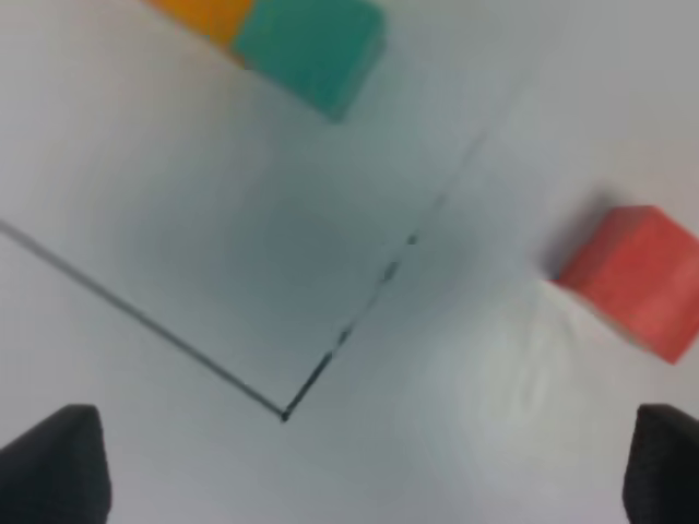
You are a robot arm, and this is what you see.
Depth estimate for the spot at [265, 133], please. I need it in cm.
Estimated at 27.0 cm.
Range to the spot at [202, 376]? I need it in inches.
About 11.0 in from the camera.
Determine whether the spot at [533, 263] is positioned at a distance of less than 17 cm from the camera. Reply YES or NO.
NO
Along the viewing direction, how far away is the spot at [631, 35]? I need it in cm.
The camera is 25.7 cm from the spot at [631, 35].
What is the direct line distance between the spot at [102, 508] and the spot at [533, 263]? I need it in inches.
They're about 7.6 in apart.
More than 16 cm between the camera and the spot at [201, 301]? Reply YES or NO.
YES
